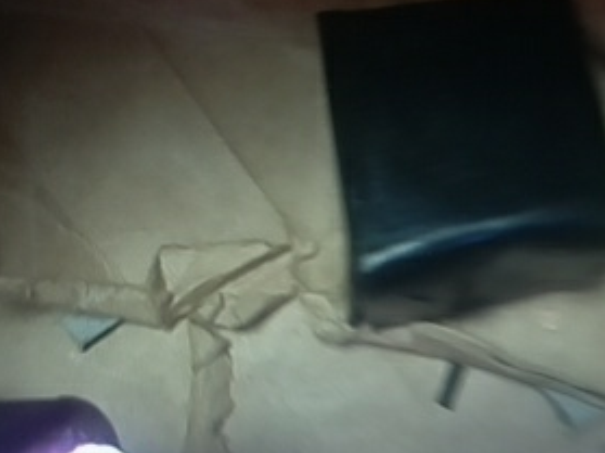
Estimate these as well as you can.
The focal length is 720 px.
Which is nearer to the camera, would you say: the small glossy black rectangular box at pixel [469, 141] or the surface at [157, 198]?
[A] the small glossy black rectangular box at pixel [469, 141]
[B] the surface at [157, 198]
[A]
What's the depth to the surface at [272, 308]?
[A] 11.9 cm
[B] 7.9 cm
[A]
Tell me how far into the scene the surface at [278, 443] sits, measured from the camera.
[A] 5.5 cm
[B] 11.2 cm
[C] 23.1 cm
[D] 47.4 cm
[B]
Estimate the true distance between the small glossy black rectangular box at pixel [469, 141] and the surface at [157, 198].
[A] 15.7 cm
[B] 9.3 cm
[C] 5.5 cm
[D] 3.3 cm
[C]
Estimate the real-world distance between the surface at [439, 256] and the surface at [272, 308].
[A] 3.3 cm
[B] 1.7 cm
[A]
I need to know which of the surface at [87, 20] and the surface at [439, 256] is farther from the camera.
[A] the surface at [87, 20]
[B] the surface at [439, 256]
[A]
